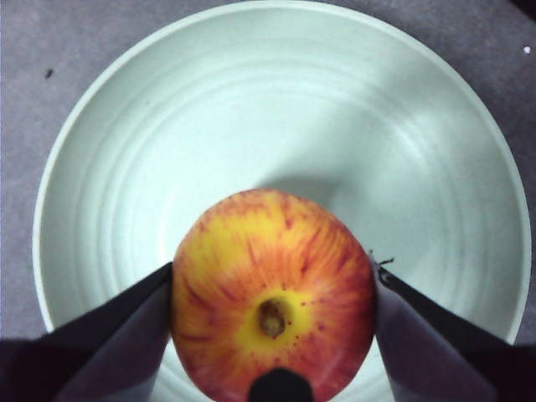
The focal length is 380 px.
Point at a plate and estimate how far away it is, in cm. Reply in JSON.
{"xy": [313, 100], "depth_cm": 17.0}
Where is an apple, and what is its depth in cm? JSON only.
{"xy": [272, 291], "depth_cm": 10.3}
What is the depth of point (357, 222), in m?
0.171
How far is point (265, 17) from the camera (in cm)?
15.1
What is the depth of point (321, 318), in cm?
10.5
